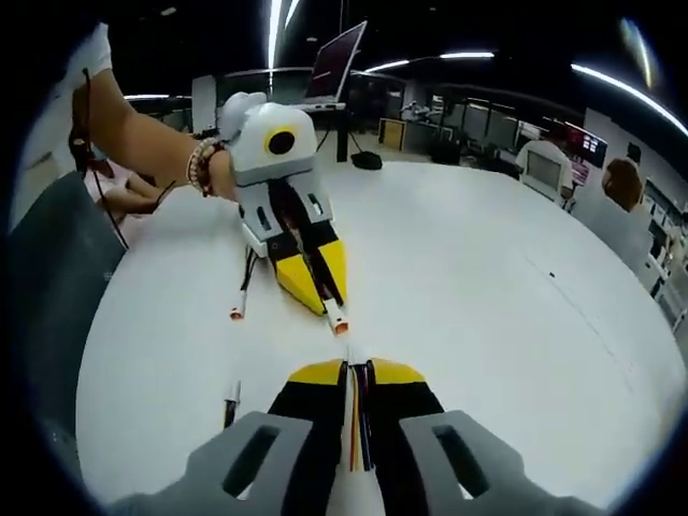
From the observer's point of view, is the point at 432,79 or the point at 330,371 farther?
the point at 432,79

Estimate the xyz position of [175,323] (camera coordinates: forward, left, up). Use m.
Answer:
(0.148, 0.153, -0.054)

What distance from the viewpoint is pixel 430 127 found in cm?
390.2

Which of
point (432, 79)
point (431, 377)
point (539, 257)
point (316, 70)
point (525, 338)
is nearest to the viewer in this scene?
point (431, 377)

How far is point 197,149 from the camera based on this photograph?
7.41 inches

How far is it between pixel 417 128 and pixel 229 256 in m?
4.777

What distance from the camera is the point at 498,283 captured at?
0.218 metres

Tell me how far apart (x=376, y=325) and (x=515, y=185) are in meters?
0.811

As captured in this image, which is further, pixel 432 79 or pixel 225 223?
pixel 432 79

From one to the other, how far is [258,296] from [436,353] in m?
0.153

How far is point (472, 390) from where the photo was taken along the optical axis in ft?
0.410

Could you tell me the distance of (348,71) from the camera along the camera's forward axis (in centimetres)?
37.6

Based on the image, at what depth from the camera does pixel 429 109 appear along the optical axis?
4.019 metres

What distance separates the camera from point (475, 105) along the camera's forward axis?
11.671 feet

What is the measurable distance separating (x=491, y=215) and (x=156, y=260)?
543mm

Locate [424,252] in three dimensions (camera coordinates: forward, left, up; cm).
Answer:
(25.2, -8.3, 1.0)

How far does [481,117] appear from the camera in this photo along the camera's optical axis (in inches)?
141.86
